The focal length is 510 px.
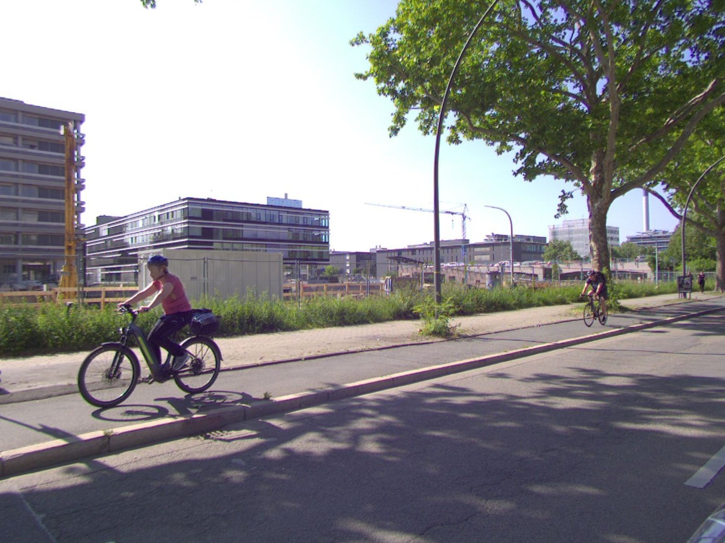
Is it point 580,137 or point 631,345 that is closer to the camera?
point 631,345

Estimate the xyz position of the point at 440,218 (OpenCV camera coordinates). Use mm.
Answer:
(2017, -1328, 13723)

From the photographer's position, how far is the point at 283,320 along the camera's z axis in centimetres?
1389

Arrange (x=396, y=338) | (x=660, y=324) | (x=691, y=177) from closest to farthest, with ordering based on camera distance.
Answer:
(x=396, y=338) → (x=660, y=324) → (x=691, y=177)

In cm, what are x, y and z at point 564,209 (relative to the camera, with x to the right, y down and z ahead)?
(892, -265, 2392)

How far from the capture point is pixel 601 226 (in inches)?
887

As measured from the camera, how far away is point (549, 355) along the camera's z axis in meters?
10.8

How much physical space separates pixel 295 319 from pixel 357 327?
69.8 inches

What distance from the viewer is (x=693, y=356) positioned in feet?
33.9

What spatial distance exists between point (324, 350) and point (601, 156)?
57.8ft

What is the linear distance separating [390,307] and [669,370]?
9.22m

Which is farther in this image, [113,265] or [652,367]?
[113,265]

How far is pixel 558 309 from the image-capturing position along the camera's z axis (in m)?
21.8

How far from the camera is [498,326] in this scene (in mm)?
15241

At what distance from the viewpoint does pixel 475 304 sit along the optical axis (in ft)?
68.6

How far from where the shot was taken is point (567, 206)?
23890 millimetres

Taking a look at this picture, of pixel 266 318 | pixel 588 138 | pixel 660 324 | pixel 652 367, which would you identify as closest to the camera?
pixel 652 367

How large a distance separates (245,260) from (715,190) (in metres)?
38.9

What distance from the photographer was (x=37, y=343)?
9.40 metres

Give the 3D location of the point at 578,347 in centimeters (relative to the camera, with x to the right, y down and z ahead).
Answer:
(481, 164, 1217)

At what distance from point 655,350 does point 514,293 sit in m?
12.5

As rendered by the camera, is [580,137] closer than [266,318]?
No

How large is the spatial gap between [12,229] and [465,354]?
8349 cm
